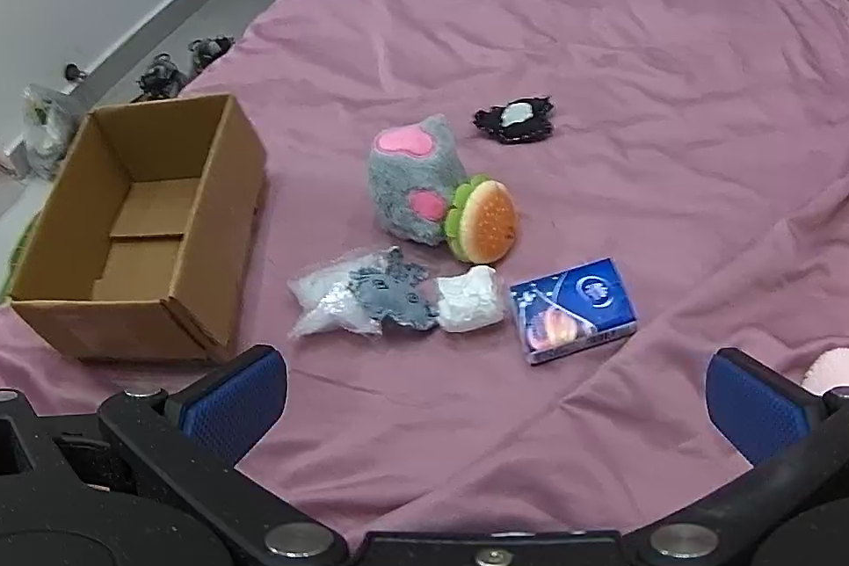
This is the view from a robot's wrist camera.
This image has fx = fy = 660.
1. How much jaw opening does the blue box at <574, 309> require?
0.072 metres
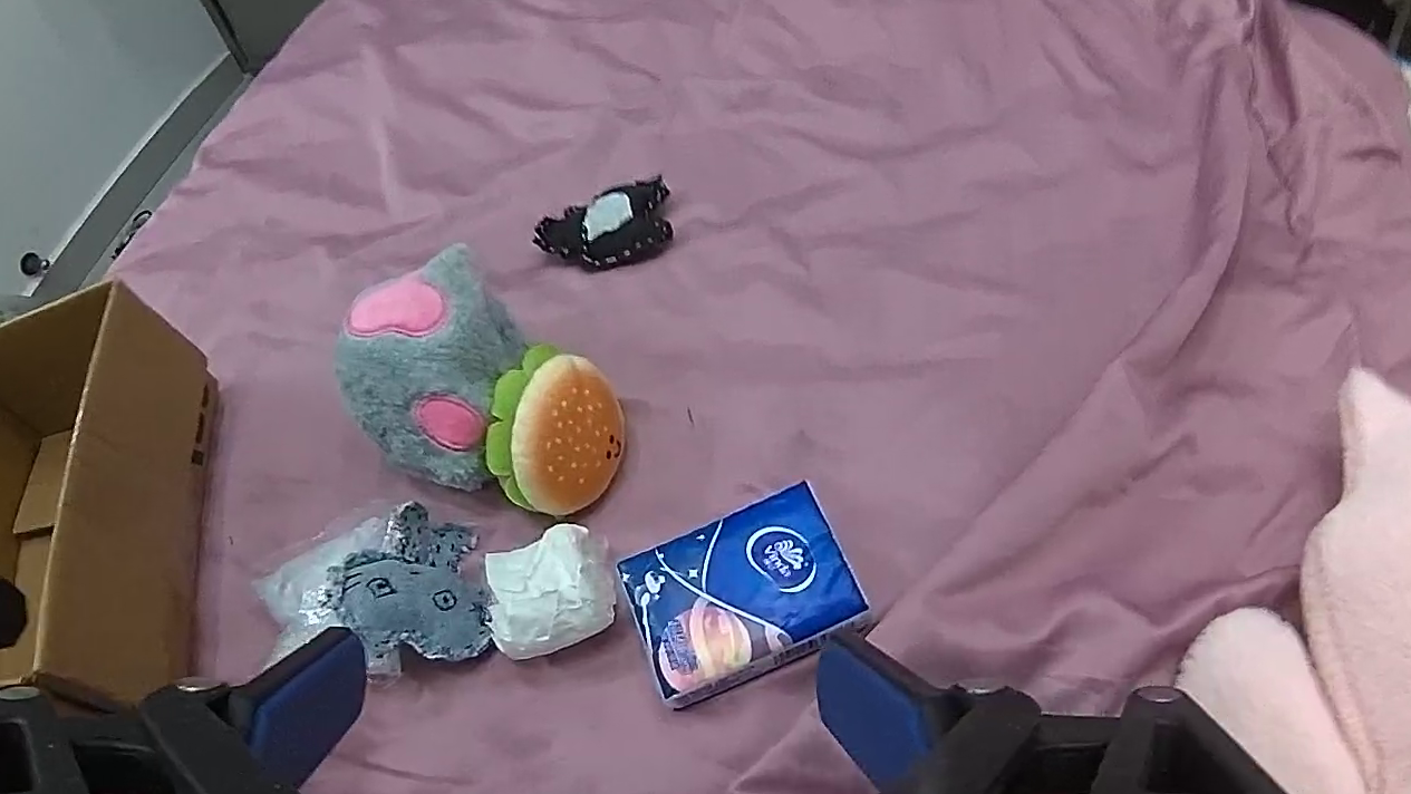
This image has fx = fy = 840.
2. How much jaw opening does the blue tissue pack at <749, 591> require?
0.070 metres
